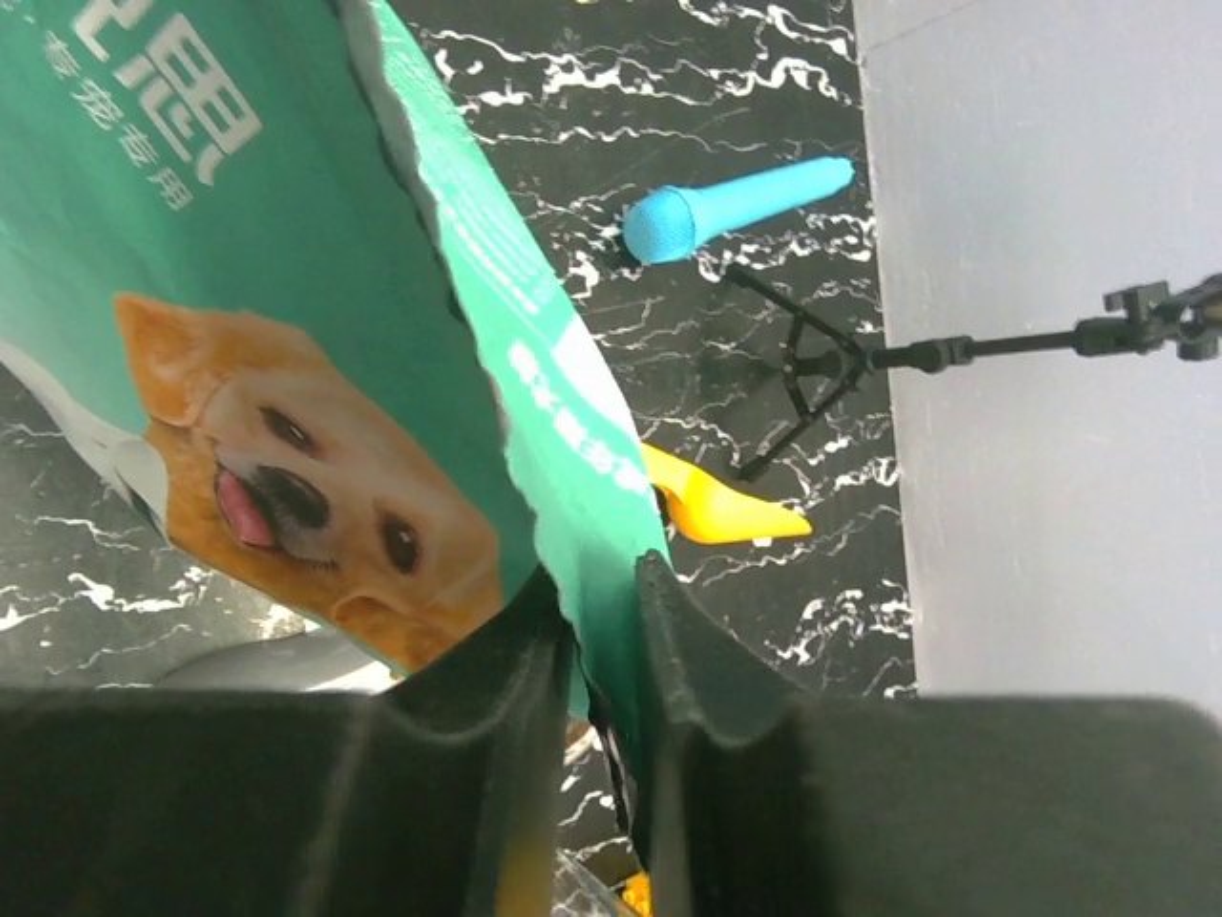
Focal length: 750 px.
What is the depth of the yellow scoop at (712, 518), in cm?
52.9
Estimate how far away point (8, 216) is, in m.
0.162
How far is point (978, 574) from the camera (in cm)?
67.0
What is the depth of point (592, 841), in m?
0.526
